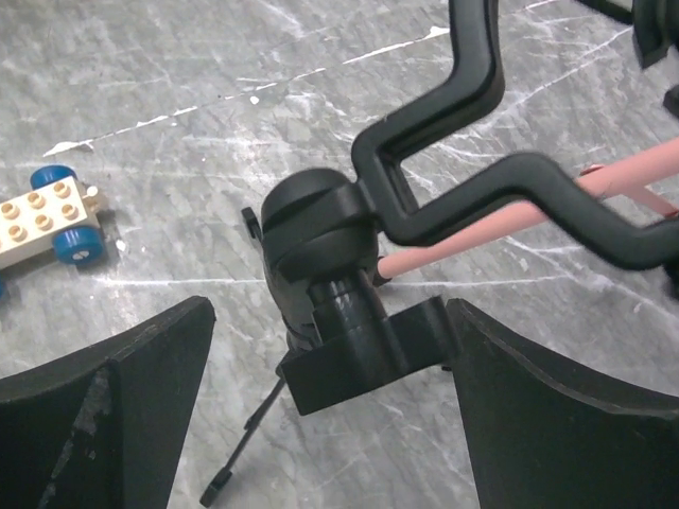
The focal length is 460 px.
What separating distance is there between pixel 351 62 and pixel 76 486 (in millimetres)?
347

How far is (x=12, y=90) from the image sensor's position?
0.337 meters

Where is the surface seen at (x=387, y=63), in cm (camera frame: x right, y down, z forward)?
(3.8, -15.2, 36.4)

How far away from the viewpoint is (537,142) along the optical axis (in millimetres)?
352

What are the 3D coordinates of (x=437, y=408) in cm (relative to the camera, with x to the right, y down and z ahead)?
(6.2, 9.8, 29.2)

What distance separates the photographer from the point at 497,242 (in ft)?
1.071

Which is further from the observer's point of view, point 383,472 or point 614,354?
point 614,354

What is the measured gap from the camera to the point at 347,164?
0.336 m

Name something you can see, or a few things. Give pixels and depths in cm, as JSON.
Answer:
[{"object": "tripod stand", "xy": [314, 228], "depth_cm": 6.9}]

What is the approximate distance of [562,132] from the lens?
35.6 cm

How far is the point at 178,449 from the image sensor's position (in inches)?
4.95

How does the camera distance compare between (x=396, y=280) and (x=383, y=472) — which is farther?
(x=396, y=280)

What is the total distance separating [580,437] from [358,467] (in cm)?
23.9

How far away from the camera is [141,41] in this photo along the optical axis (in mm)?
355

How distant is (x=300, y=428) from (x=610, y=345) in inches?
8.46

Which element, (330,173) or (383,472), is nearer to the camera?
(330,173)

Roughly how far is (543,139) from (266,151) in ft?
0.695

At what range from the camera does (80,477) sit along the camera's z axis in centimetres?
7.9
